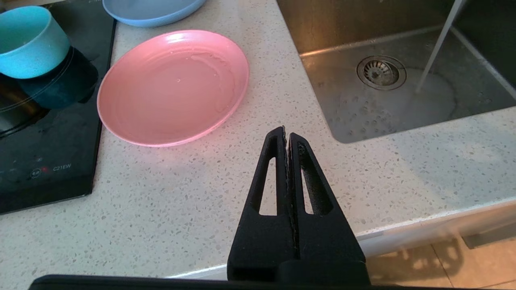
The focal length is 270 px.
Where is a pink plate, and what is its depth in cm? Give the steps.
Location: (173, 86)
Endpoints: (103, 124), (244, 54)
Size in the image = √((244 - 103)² + (124 - 54)²) = 157 px
Physical size ≈ 19.9 cm
Distance from the camera = focal length × physical size / size in the image = 270 × 19.9 / 157 = 34.2 cm
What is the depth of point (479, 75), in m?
0.586
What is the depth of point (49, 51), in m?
0.395
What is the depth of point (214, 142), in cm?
32.4
